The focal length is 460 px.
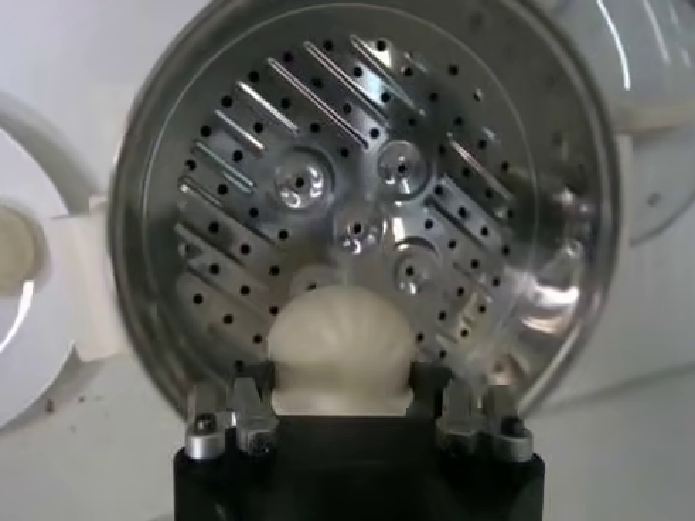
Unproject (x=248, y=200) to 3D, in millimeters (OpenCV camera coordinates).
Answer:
(-64, -39, 294)

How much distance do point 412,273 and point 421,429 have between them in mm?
175

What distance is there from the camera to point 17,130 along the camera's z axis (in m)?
0.373

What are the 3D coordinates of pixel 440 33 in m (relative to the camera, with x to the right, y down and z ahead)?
(0.059, -0.146, 0.300)

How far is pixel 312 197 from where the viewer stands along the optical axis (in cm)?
30.4

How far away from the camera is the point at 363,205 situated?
311mm

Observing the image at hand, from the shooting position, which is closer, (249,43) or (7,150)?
(249,43)

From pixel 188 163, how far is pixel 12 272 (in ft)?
0.761

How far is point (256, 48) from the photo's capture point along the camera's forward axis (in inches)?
10.70

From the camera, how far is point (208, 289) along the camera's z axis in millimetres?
294

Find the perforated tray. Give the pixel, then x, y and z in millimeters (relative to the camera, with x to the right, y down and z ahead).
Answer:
(358, 213), at (7, -32, 311)

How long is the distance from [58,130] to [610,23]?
21.81 inches

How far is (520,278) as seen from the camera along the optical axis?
13.73 inches

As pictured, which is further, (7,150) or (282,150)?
(7,150)

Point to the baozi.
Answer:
(341, 344)

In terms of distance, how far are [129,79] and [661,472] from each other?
29.75 inches

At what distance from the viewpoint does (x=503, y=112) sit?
0.322m

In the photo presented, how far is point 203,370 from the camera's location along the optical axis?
0.285 metres
